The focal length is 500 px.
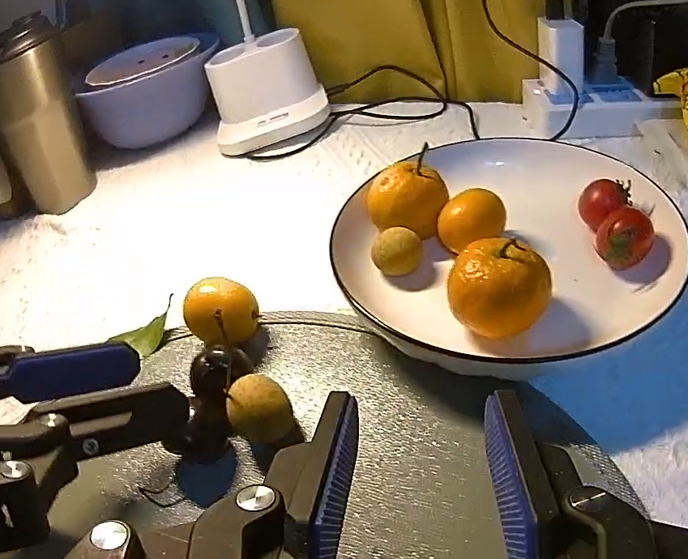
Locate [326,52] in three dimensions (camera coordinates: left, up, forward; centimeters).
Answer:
(2.1, 21.0, 43.2)

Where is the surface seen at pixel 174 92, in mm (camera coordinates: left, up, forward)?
(157, 165, 411)

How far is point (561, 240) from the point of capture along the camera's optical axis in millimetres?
246

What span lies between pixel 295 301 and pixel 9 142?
0.302 m

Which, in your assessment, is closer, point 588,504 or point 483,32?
point 588,504

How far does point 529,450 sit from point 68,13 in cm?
59.5

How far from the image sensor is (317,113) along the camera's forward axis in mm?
398

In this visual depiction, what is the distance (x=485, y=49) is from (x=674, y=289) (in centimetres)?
28.8

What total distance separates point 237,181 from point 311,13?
0.569ft

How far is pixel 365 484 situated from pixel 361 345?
69 mm

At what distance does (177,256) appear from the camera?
1.024 ft

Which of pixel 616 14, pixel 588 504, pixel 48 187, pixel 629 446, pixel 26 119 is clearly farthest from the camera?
pixel 48 187

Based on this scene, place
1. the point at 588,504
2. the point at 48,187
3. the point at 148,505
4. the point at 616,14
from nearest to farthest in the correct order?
1. the point at 588,504
2. the point at 148,505
3. the point at 616,14
4. the point at 48,187

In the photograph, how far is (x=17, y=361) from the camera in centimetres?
15.6

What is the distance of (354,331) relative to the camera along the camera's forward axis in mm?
232

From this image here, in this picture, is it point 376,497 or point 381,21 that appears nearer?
point 376,497

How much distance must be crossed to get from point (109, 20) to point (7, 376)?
19.07 inches

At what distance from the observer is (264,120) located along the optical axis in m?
0.417

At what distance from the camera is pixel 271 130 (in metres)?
0.396

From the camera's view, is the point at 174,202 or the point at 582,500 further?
the point at 174,202

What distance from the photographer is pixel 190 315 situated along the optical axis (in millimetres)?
227

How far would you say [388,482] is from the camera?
17.1cm

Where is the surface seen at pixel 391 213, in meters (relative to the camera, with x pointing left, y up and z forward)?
(-0.024, 0.033, 0.250)
